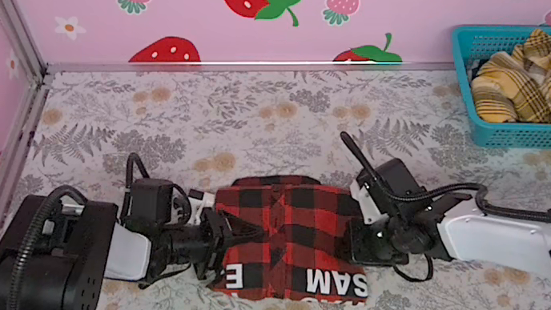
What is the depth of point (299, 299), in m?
0.883
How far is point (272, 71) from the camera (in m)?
1.221
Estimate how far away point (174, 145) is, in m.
1.110
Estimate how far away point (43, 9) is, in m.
1.151
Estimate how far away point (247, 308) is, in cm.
90.6
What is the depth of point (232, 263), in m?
0.889
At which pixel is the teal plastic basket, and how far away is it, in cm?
(525, 88), 105.8 cm
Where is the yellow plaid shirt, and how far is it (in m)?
(532, 83), 1.059 m
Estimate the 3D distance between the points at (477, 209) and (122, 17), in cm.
80.1
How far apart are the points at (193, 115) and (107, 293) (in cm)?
37.8
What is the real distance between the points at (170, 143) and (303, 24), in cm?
36.1
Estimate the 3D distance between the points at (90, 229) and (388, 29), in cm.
80.4
